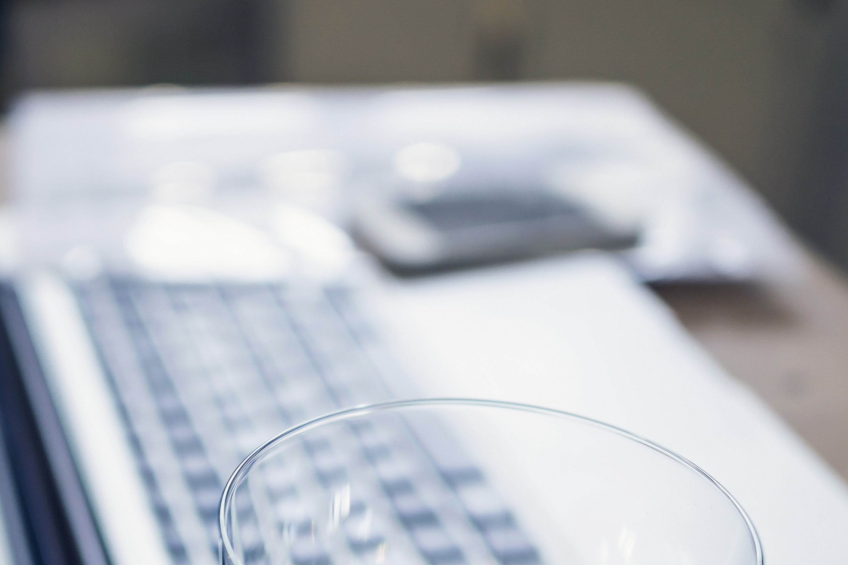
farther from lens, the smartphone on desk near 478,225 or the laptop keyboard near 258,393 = The smartphone on desk.
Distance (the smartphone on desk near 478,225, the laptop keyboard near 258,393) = 16.0 centimeters.
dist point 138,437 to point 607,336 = 17.1 centimeters.
